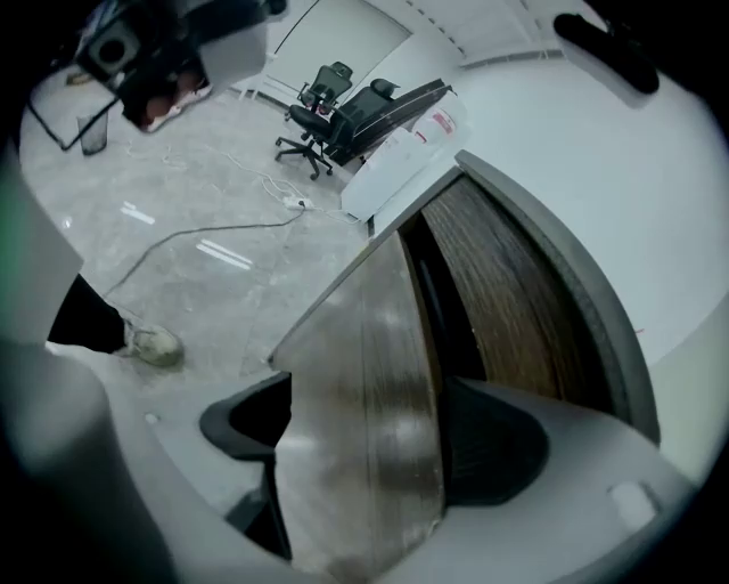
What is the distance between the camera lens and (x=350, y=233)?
1.364 metres

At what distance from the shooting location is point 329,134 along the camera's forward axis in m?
1.099

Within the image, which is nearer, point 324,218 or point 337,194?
point 324,218

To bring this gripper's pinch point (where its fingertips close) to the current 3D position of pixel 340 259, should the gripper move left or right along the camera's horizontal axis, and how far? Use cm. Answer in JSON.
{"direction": "left", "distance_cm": 16.5}

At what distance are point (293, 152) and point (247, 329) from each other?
61.71 inches

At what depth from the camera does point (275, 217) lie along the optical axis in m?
0.945

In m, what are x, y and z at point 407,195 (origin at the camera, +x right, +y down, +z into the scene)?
(0.332, -0.750, 1.243)

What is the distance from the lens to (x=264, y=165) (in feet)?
3.515

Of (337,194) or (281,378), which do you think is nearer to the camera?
(281,378)

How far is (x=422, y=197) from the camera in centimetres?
13.8

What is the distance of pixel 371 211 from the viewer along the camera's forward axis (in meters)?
1.494

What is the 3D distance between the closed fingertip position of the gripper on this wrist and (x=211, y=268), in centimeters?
83.8

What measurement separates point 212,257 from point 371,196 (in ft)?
4.093

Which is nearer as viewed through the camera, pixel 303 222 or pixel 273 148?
pixel 303 222

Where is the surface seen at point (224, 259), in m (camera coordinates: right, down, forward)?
(-0.644, -0.140, 0.652)

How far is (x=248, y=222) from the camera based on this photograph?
807 millimetres

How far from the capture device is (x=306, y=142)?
4.639 ft

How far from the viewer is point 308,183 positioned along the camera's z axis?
4.331 ft

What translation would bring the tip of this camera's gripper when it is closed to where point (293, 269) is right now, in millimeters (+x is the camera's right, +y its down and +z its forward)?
(-379, -162, 769)

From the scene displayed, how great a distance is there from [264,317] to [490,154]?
1.472 m

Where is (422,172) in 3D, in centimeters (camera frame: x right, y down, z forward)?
(45.5, -94.3, 118.6)

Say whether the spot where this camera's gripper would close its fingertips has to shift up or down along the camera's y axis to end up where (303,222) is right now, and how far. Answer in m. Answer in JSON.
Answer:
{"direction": "up", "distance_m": 0.506}

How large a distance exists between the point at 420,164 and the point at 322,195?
0.858 m

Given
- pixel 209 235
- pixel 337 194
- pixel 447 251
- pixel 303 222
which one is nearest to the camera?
pixel 447 251

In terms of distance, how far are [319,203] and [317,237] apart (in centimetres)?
40.4

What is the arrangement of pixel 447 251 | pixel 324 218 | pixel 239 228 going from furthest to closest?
pixel 324 218, pixel 239 228, pixel 447 251

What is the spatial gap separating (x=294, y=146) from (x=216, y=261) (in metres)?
1.434
